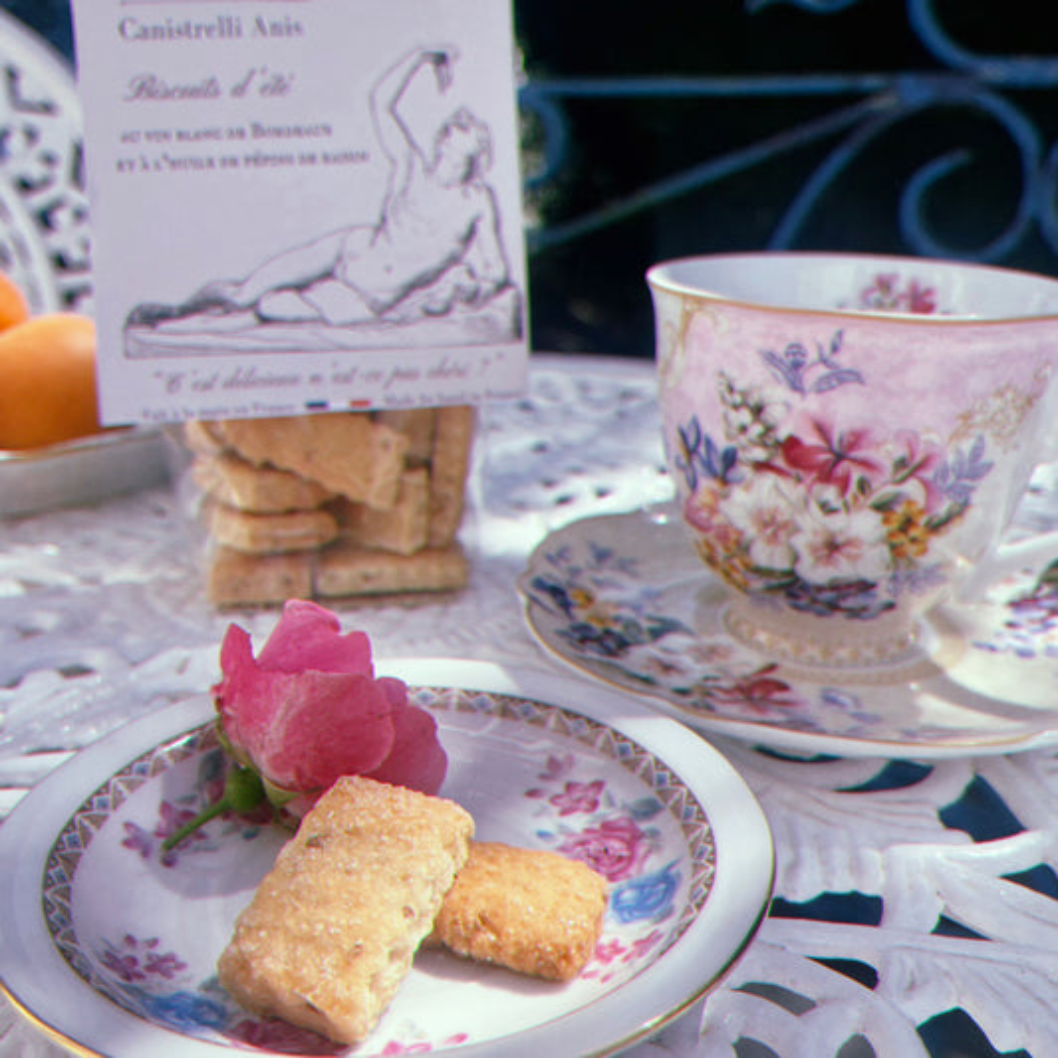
[request] Is the separation between the spot at (x=399, y=886) and the camera under 0.39 m?
A. No B. Yes
[reply] B.
[request] Estimate how far the anise biscuit at (x=346, y=908) lies from the pink rose flower at (x=320, y=709) in the physical scene.
A. 0.023 m B. 0.043 m
[reply] B.
[request] Estimate the distance between the camera and the pink rose flower.
A. 0.717 m B. 1.063 m C. 0.484 m D. 0.326 m
[reply] D.
[request] So how far away from us is the spot at (x=1009, y=828) in this picture?
A. 0.186 m B. 0.348 m
[reply] B.
[request] Distance, the stack of biscuits at (x=334, y=503) to the spot at (x=310, y=247)?
A. 0.070 m B. 0.193 m C. 0.042 m D. 0.116 m
[reply] A.
[request] How do the stack of biscuits and the anise biscuit at (x=346, y=908) compare, which is closer to the camera?
A. the anise biscuit B. the stack of biscuits
[reply] A.
